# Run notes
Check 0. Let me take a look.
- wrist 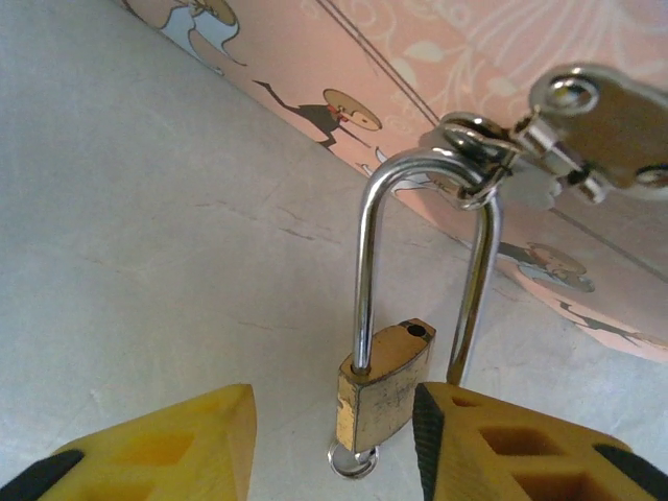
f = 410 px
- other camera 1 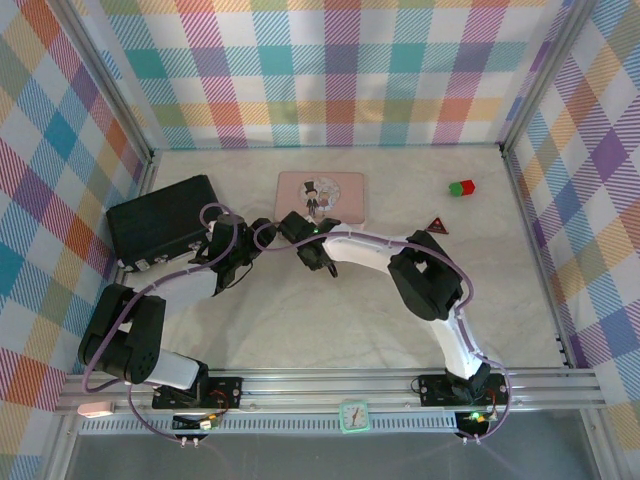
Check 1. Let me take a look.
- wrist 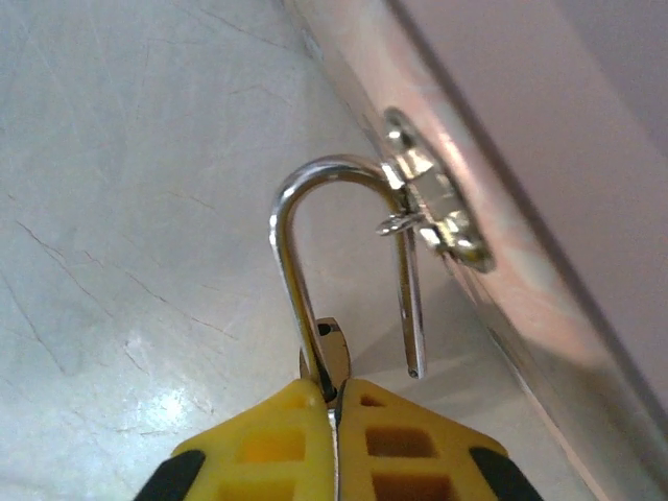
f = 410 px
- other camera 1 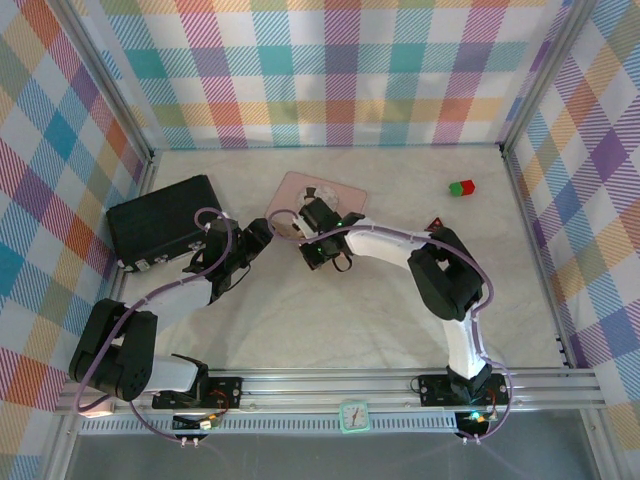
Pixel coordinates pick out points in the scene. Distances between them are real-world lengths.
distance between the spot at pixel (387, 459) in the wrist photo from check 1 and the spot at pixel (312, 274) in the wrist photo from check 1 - 7.4 cm
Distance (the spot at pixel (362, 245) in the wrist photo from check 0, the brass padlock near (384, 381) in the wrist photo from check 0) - 3.8 cm
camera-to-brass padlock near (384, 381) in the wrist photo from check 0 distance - 9.8 cm
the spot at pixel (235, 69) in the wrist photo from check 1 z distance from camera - 13.2 cm
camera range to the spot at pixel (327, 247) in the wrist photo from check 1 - 12.9 cm
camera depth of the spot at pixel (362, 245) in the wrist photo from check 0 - 7.9 cm
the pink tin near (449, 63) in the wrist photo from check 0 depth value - 5.1 cm
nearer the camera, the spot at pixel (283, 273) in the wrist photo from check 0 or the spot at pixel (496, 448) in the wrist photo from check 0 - The spot at pixel (496, 448) in the wrist photo from check 0
